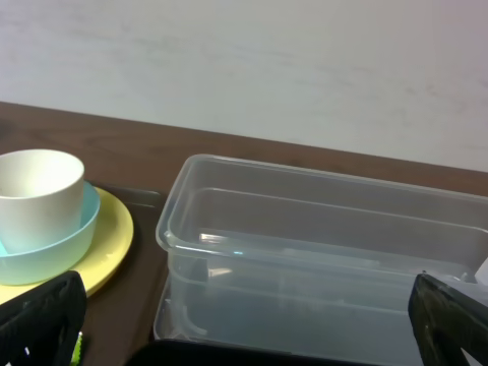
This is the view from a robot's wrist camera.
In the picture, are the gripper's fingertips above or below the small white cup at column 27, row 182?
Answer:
below
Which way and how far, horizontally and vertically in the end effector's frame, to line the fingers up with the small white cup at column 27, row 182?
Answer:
left: 7.3 in, down: 1.8 in
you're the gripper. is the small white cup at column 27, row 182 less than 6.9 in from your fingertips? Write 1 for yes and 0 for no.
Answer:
0
